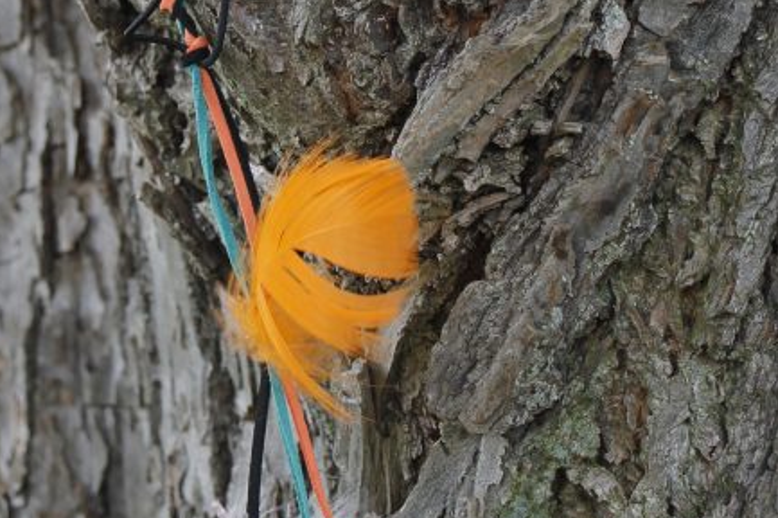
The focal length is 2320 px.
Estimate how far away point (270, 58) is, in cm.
41.6
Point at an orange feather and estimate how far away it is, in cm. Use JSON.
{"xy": [311, 241], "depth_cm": 41.1}
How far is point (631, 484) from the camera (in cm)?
41.3
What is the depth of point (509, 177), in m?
0.412
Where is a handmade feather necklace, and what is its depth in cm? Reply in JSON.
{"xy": [302, 256], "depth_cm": 42.5}
